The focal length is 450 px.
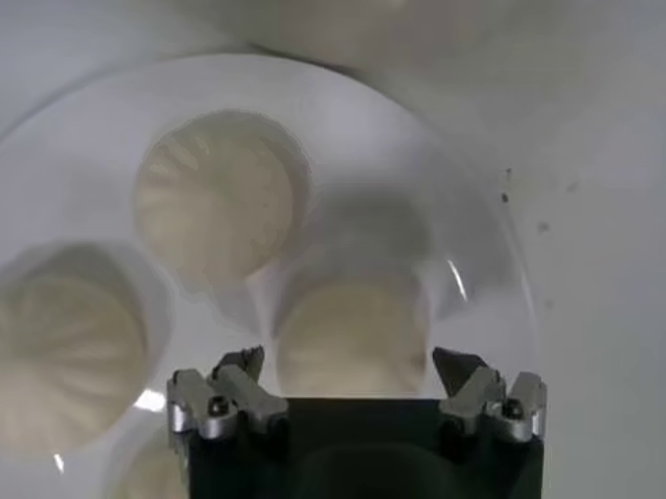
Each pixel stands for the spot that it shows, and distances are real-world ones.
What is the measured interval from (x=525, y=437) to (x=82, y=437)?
7.11 inches

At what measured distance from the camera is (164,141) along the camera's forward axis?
0.756 ft

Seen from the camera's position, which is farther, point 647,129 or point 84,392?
point 647,129

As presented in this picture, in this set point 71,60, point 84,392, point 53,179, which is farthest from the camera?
point 71,60

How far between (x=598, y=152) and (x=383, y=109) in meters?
0.15

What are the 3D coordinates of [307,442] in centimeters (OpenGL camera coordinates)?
(-0.8, -6.1, -14.1)

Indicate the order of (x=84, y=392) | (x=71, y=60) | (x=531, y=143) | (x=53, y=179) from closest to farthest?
(x=84, y=392), (x=53, y=179), (x=71, y=60), (x=531, y=143)

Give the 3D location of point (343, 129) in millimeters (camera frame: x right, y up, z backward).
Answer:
(6, 66, -249)

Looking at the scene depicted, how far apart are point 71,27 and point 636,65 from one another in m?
0.35

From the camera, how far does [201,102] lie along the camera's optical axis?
234 millimetres

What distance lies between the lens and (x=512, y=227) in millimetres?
275

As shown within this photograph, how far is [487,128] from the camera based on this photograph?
278mm

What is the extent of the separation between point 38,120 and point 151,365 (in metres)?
0.13

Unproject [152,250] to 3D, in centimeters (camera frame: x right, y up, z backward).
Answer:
(-9.2, 0.0, -22.7)

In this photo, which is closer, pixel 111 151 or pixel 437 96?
pixel 111 151

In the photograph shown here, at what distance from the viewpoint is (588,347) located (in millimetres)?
276

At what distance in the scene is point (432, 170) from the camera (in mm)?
254

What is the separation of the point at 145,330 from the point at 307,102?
147mm

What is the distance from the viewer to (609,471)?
0.27 m

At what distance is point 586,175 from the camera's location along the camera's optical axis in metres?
0.29

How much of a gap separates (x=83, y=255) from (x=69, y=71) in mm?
101

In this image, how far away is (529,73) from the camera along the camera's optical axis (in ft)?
0.94
